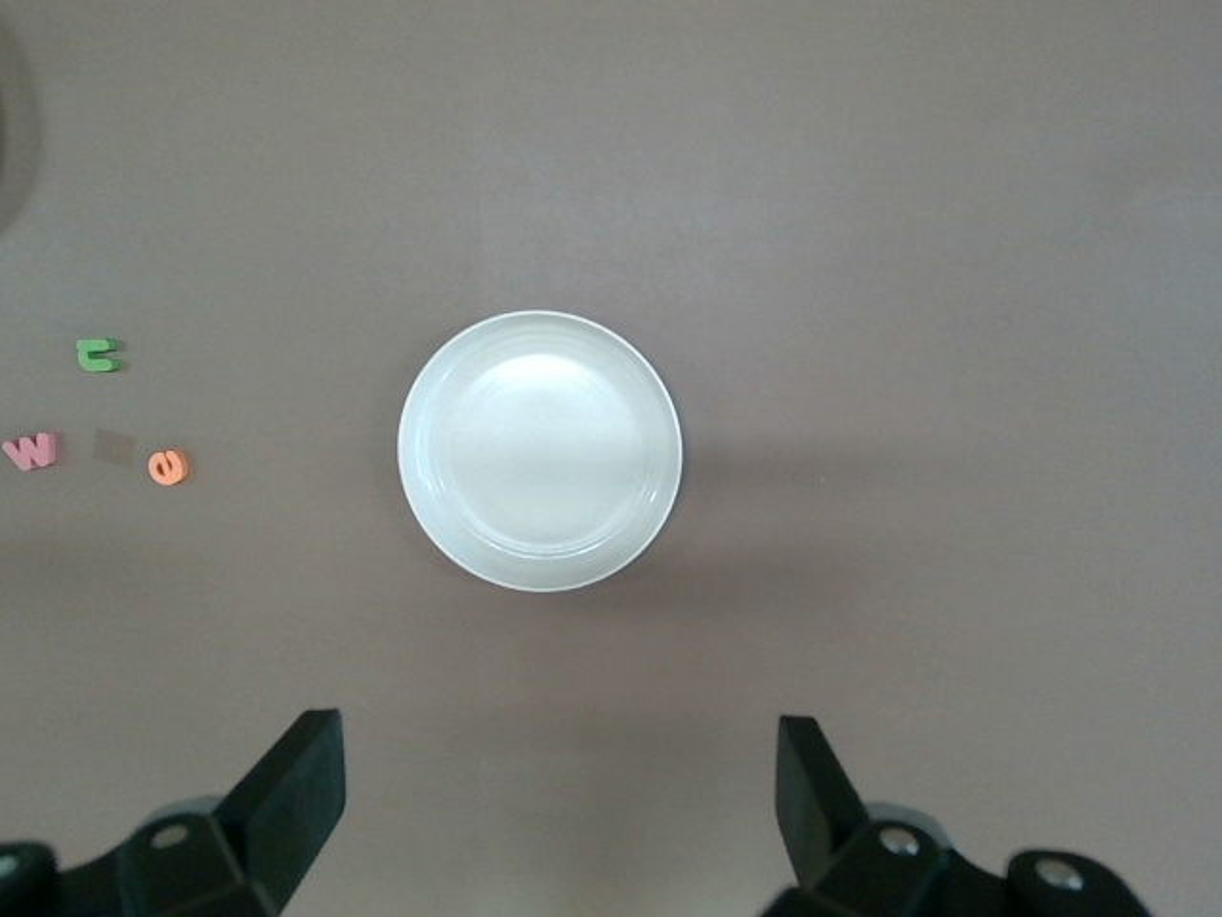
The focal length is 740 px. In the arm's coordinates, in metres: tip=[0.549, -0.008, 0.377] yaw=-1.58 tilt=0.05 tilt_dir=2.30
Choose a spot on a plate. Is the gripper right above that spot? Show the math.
Plate: at (541, 440)
Spot straight below the gripper: (614, 467)
Offset right in the picture ≈ -0.053 m
Offset up in the picture ≈ 0.020 m
Picture right, in the arm's axes = (cos(yaw), sin(yaw)) = (cos(-1.58), sin(-1.58)) = (-0.009, -1.000)
Picture up, in the arm's axes = (-sin(yaw), cos(yaw)) = (1.000, -0.009)
Move = offset right × picture right + offset up × picture up = -0.053 × (-0.009, -1.000) + 0.020 × (1.000, -0.009) = (0.020, 0.053) m
Target = tip + move = (0.549, -0.008) + (0.020, 0.053) = (0.569, 0.045) m
Length of the move = √(0.020² + 0.053²) = 0.057 m
Lined up (within 0.02 m)? 0.057 ≥ 0.02, so no
